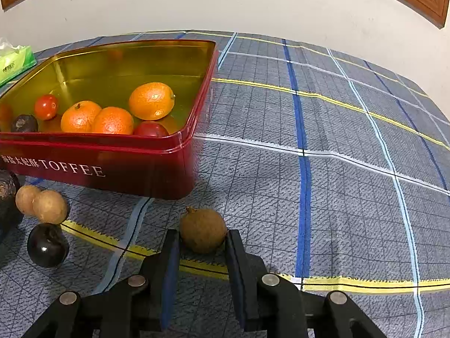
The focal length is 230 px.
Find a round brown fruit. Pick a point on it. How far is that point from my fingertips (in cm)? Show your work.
Where the fingertips would meet: pixel (204, 241), depth ~ 12.9 cm
Round brown fruit: pixel (204, 230), depth ~ 11.2 cm
Forward = object depth - fingertip depth = 11.2 - 12.9 = -1.7 cm
Right of the fingertips ~ 0.0 cm
Down from the fingertips ~ -1.1 cm
Total distance = sqrt(forward**2 + right**2 + down**2) = sqrt((-1.7)**2 + 0.0**2 + (-1.1)**2) = 2.0 cm
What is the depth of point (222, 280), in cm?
11.3
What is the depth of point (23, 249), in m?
0.12
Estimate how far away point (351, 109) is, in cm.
22.8
